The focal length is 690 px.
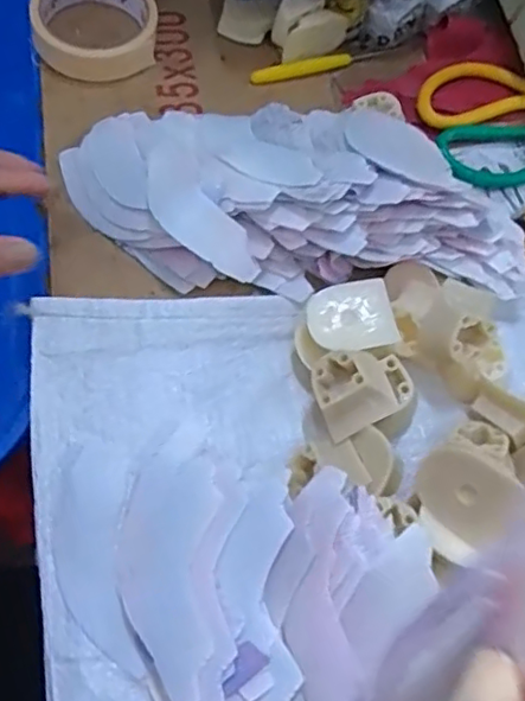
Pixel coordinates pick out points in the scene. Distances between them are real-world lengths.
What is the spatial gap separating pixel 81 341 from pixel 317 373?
142mm

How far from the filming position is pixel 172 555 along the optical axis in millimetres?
361

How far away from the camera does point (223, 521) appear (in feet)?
1.192

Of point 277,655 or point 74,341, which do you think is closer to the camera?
point 277,655

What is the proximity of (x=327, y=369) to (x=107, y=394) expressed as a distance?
13.0 centimetres

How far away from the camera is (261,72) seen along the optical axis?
20.14 inches

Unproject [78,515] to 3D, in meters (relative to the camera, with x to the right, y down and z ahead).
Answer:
(-0.102, 0.090, 0.380)

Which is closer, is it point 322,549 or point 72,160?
point 322,549

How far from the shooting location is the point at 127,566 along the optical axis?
366 mm

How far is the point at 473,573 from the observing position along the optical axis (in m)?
0.280

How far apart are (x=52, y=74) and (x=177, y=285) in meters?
0.198

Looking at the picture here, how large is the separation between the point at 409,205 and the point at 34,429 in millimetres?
254

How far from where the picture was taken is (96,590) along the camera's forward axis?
1.200ft

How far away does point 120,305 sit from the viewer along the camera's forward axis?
0.422 m

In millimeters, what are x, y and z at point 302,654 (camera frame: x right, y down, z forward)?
(17, 138, 330)

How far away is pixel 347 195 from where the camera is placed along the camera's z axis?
412 millimetres

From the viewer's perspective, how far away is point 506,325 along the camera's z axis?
0.461 metres

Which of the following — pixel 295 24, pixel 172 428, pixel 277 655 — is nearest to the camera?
pixel 277 655

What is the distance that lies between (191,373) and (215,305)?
0.045 m

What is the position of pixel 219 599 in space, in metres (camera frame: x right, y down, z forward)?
(-0.022, 0.120, 0.346)

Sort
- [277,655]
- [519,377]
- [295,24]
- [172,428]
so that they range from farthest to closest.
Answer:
[295,24] → [519,377] → [172,428] → [277,655]

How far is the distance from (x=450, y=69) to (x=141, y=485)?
373mm

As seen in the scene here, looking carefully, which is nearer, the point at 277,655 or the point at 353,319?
the point at 277,655
